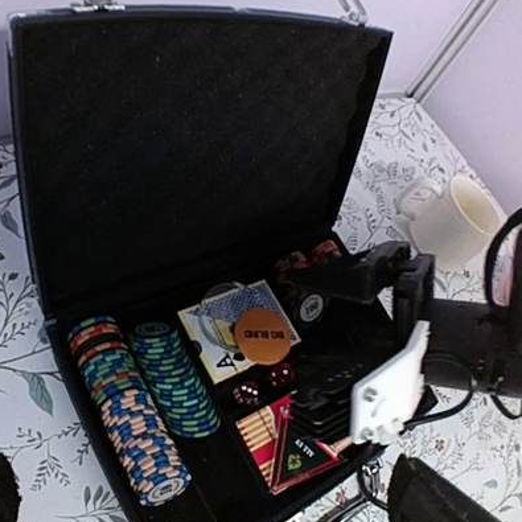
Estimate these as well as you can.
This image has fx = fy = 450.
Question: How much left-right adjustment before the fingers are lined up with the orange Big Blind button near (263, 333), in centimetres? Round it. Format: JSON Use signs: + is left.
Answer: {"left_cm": -5}

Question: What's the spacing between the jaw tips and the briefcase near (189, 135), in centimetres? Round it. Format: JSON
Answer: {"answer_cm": 24}

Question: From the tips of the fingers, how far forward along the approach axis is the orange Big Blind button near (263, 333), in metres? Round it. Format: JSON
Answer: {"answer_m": 0.23}

